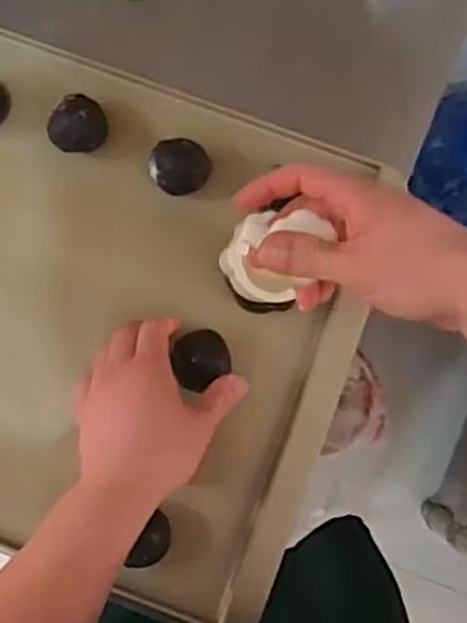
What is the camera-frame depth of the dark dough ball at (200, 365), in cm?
55.2
